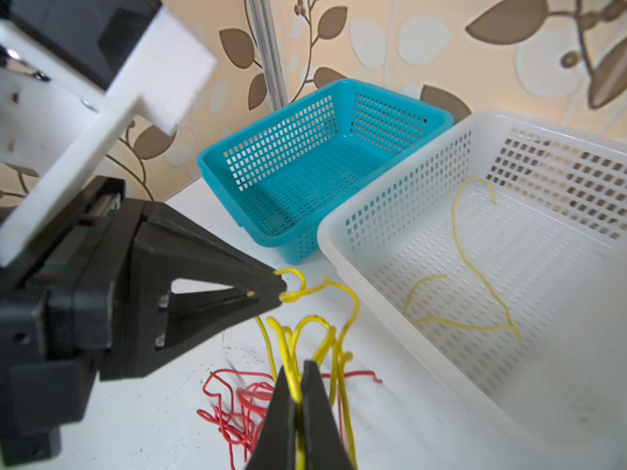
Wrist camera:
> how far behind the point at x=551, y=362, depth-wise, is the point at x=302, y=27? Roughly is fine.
Approximately 252mm.
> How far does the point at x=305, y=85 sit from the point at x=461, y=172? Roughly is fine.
Approximately 404mm.
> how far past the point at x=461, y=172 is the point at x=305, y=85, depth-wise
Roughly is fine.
Approximately 200mm.
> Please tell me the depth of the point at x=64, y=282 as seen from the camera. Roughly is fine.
Approximately 71mm.
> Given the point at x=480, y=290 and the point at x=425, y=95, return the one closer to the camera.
The point at x=480, y=290.
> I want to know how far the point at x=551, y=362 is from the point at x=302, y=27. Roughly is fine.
Approximately 641mm.
